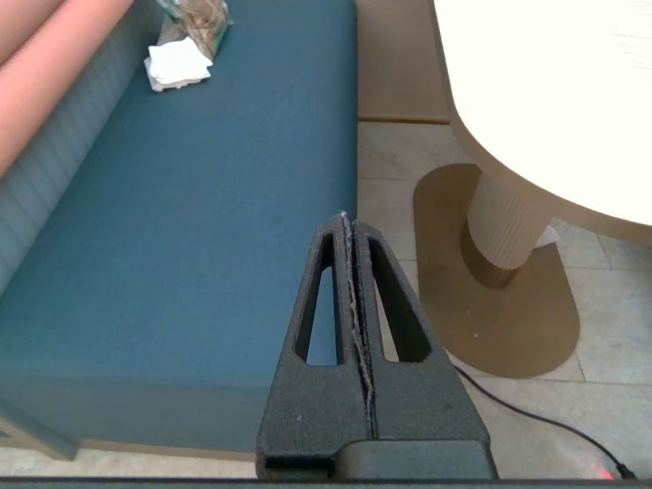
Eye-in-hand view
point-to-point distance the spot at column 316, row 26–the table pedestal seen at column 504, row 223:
67.8 centimeters
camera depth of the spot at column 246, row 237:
70.2 centimeters
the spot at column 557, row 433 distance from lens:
93.0 centimeters
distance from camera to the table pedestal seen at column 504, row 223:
97.1 centimeters
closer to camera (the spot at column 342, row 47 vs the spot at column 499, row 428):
the spot at column 499, row 428
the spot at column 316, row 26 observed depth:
115.0 centimeters
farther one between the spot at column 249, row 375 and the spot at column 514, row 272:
the spot at column 514, row 272
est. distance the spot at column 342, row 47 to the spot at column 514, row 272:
68.1 centimeters
